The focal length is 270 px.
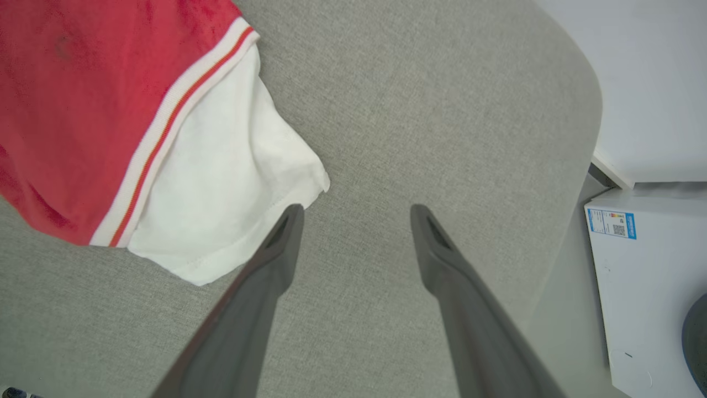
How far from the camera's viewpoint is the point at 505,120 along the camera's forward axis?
0.821 ft

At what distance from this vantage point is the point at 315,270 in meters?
0.203

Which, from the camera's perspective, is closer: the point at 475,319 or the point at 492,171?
the point at 475,319

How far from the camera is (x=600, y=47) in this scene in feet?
1.416

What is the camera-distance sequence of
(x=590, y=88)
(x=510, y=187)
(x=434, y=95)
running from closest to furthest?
(x=434, y=95)
(x=510, y=187)
(x=590, y=88)

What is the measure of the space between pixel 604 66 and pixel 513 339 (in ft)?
2.077

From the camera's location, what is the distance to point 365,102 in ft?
0.676

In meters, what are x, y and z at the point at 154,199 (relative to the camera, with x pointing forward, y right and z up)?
(0.164, -0.121, -0.002)

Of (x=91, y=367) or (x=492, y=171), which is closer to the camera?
(x=91, y=367)

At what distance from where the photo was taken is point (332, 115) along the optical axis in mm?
199

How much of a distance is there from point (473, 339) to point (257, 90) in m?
0.179

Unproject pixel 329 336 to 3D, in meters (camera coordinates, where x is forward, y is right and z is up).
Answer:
(0.208, -0.018, -0.109)

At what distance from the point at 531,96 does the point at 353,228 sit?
221 mm

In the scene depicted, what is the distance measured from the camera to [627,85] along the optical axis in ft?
1.545

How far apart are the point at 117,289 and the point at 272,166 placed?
12.9cm

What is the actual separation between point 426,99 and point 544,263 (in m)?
0.211

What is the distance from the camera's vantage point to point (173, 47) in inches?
6.29

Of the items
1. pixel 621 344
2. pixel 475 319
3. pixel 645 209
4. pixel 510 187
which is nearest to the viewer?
pixel 475 319

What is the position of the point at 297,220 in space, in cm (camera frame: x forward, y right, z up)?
(10.1, -2.0, -0.9)

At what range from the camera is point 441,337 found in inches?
9.33

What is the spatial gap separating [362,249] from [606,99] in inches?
25.04

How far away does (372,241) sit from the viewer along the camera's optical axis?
21.5 cm

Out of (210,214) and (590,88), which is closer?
(210,214)
